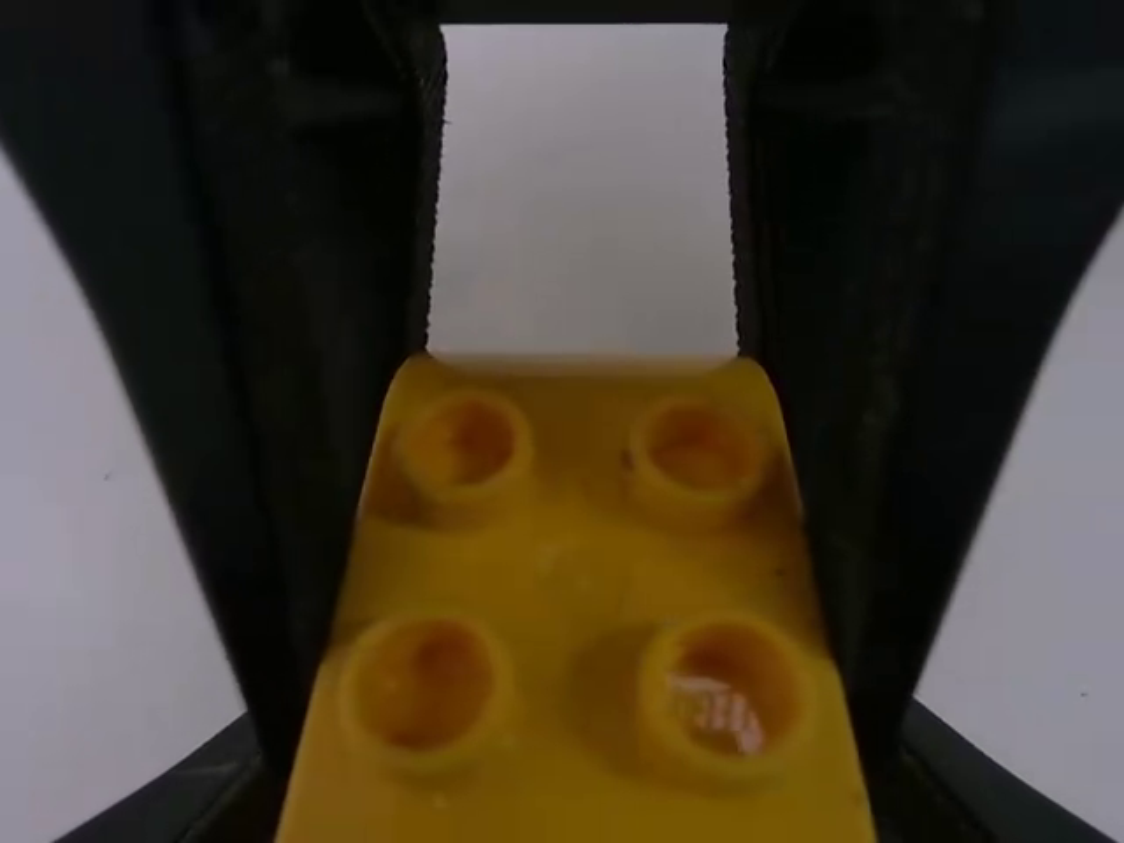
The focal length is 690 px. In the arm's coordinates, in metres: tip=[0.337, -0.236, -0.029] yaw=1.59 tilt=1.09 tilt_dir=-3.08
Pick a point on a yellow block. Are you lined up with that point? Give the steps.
Yellow block: pixel (569, 582)
Going straight down, the gripper lands at: (580, 676)
Gap right in the image: about 0.003 m
Gap up in the image: about -0.004 m
Image right, in the arm's axes = (cos(yaw), sin(yaw)) = (cos(1.59), sin(1.59)) = (-0.019, 1.000)
Image up, in the arm's axes = (-sin(yaw), cos(yaw)) = (-1.000, -0.019)
Move = gap right * image right + gap up * image up = 0.003 * (-0.019, 1.000) + (-0.004) * (-1.000, -0.019) = (0.004, 0.003) m
Goal = tip + move = (0.337, -0.236) + (0.004, 0.003) = (0.341, -0.233) m
Distance to move = sqrt(0.004^2 + 0.003^2) = 0.005 m
Lined up (within 0.02 m)? 0.005 < 0.02, so yes
